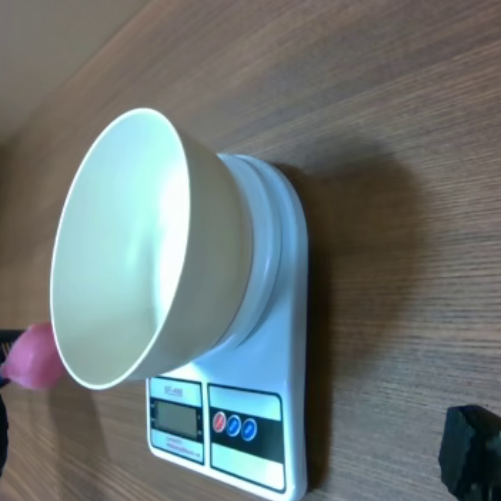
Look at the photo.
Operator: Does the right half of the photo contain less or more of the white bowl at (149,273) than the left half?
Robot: Less
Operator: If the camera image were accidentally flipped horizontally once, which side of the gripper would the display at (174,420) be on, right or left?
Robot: Right
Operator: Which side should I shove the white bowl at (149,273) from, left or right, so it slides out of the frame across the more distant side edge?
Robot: Left
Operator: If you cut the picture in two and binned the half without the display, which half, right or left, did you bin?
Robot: Right
